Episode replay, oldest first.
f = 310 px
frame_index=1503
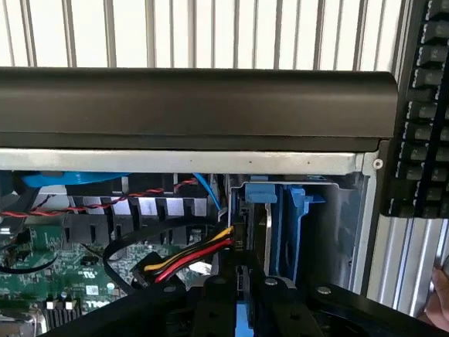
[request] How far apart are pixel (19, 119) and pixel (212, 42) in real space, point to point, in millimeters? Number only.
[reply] 207
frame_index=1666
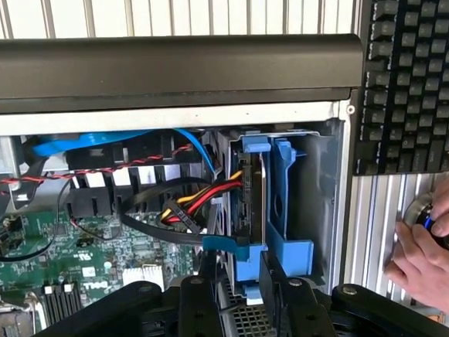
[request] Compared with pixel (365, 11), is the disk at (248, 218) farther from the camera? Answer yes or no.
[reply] No.
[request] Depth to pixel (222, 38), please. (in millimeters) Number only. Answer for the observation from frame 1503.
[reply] 299
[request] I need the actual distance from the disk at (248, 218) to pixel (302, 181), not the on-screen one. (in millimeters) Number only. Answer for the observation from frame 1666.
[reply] 73
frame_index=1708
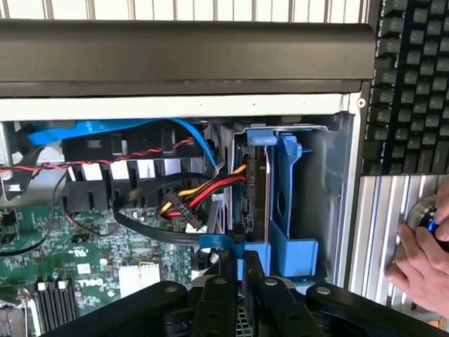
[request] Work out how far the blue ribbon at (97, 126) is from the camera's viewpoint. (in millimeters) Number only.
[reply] 162
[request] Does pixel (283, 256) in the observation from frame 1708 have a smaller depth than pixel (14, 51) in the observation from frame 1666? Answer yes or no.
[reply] No.
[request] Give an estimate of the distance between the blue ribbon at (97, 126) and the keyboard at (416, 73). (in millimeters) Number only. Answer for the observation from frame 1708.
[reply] 314
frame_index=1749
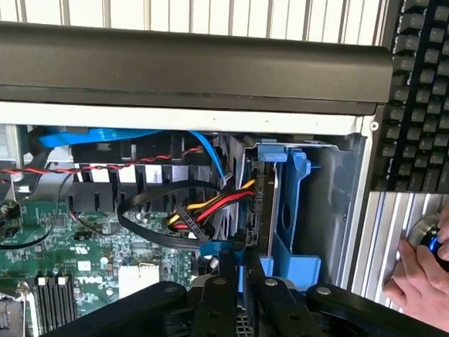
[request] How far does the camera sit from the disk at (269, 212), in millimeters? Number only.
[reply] 198
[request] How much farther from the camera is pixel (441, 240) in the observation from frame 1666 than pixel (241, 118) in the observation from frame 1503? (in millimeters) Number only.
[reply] 239
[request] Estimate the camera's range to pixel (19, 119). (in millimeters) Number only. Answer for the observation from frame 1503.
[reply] 140
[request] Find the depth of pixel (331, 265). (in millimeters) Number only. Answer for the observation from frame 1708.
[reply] 208
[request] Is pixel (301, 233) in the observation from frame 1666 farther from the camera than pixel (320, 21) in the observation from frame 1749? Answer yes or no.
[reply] No.
